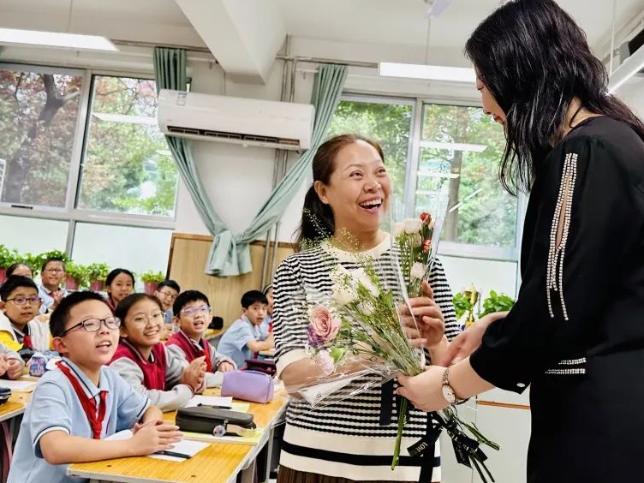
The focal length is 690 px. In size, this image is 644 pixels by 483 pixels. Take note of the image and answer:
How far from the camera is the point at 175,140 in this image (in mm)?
7370

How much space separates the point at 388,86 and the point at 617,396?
689 centimetres

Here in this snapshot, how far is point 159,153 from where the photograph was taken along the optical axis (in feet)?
25.4

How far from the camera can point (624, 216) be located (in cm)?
94

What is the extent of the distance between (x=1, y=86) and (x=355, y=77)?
161 inches

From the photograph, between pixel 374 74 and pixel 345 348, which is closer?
pixel 345 348

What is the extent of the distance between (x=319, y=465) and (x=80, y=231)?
277 inches

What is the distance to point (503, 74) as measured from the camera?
3.66ft

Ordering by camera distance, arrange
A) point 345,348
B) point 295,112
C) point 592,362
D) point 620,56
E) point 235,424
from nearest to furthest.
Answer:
point 592,362 < point 345,348 < point 235,424 < point 620,56 < point 295,112

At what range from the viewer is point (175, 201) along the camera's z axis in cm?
775

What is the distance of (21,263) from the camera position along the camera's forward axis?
7.24 meters

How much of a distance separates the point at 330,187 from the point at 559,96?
2.12 feet

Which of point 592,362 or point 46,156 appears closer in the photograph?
point 592,362

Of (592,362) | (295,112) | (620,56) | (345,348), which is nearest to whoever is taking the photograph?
(592,362)

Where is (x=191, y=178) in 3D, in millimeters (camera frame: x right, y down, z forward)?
(-1380, -669, 7381)

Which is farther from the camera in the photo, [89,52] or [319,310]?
[89,52]

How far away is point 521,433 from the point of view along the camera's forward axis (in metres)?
3.36

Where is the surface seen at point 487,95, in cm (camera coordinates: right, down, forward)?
(28, -25, 116)

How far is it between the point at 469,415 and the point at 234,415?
1.17 metres

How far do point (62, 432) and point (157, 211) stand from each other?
19.1ft

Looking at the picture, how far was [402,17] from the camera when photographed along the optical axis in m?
6.52

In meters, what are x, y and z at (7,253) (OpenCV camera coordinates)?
(-3.30, 0.12, 7.42)

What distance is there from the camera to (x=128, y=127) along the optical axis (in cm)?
784
